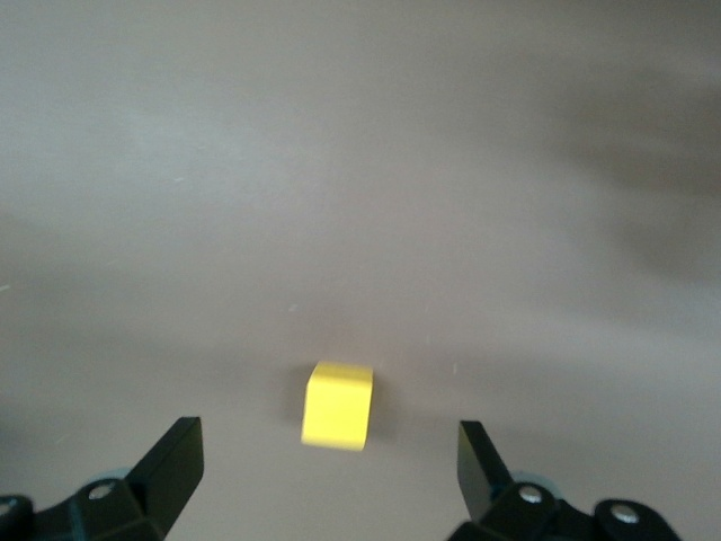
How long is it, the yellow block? My estimate is 0.067 metres.
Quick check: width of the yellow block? Maybe 0.048 metres.
